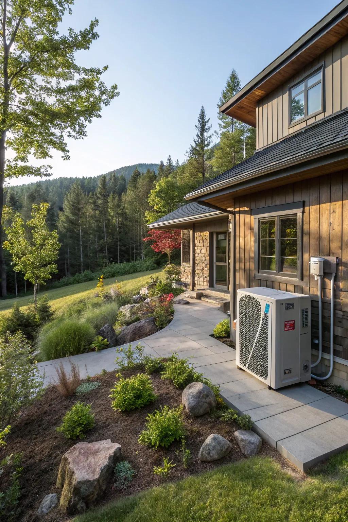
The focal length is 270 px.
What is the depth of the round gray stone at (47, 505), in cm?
204.9
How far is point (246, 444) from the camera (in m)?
2.557
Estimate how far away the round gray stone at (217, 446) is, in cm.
242.8
